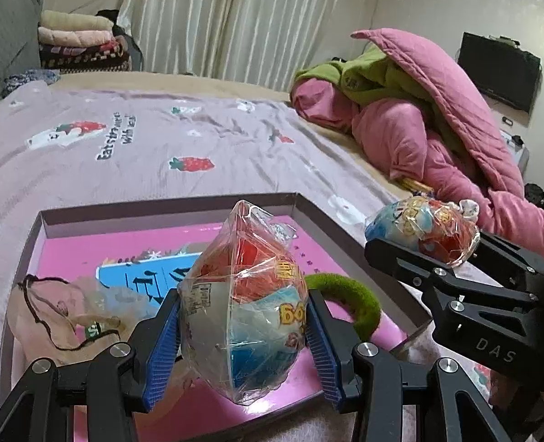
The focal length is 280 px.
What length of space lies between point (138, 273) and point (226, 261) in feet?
0.517

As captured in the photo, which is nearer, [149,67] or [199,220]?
[199,220]

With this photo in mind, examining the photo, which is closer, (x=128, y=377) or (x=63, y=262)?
(x=128, y=377)

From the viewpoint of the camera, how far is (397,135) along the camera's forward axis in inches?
24.24

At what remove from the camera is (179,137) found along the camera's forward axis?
0.511 m

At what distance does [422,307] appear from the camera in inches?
8.17

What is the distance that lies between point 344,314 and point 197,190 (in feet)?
0.819

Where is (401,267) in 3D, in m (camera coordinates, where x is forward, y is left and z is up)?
(0.139, -0.070, -0.025)

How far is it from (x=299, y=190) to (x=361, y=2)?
3.492 meters

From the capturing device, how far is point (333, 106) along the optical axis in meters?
0.924

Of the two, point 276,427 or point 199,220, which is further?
point 199,220

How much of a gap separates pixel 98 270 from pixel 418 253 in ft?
0.788

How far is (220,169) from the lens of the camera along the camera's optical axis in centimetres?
44.3

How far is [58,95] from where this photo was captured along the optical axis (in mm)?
597

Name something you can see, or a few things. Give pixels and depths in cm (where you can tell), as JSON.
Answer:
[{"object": "blue card", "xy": [143, 275], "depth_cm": 21.6}, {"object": "shallow pink box", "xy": [79, 225], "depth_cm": 23.2}, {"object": "lilac strawberry bedspread", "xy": [143, 138], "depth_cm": 46.5}, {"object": "green fuzzy ring", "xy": [352, 298]}, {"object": "beige pouch", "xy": [56, 316], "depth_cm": 11.0}]

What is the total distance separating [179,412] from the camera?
12.9 cm

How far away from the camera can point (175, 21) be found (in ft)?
6.548

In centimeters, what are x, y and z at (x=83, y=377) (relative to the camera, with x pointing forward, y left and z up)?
(5.8, 5.3, -4.6)
